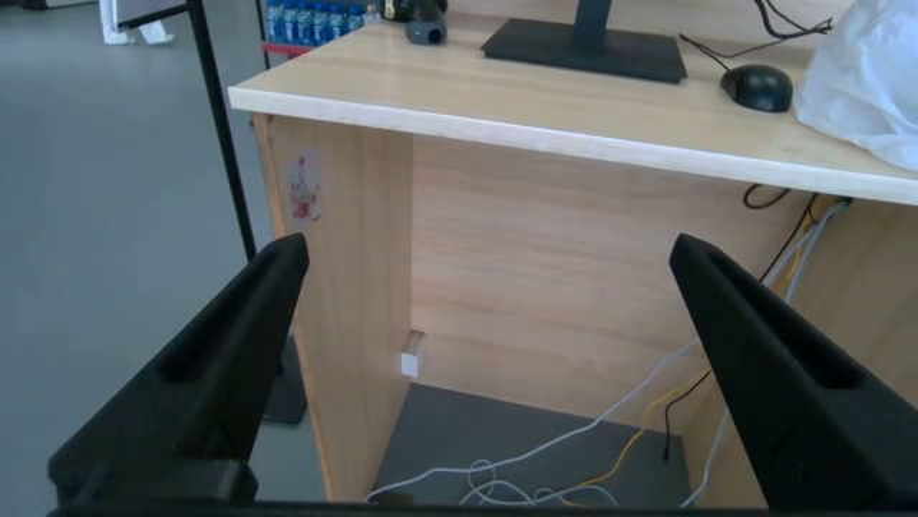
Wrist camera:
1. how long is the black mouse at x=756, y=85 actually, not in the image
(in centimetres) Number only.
7.2
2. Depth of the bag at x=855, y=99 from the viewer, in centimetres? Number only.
37.1
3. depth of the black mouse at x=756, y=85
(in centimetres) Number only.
44.4
